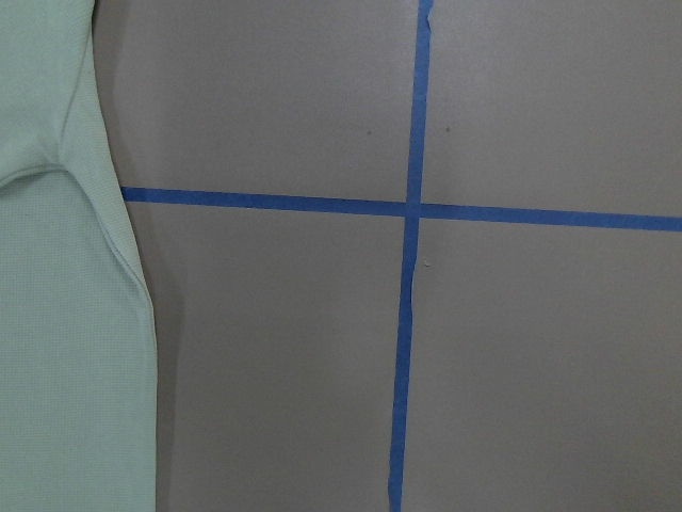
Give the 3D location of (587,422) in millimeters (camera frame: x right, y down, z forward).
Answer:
(168, 115, 336)

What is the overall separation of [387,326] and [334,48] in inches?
7.75

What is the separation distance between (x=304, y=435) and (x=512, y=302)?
170 mm

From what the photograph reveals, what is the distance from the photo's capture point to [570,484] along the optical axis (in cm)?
33.6

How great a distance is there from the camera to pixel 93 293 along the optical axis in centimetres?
33.8

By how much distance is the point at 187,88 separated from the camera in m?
0.345

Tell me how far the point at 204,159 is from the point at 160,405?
174mm

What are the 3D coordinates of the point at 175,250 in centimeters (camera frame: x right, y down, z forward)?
(-11.6, -0.3, 34.3)

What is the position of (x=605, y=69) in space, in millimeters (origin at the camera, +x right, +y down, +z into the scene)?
(182, -127, 339)

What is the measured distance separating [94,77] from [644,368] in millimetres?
428

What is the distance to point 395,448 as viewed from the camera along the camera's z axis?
0.338m

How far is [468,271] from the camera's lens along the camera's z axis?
339 mm

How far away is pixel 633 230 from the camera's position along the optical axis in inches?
13.29

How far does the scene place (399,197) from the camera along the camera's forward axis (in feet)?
1.117

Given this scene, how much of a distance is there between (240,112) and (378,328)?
0.178 meters

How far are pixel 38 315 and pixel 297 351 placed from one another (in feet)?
0.590

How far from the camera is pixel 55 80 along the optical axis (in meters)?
0.334

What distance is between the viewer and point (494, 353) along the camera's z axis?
0.338 meters
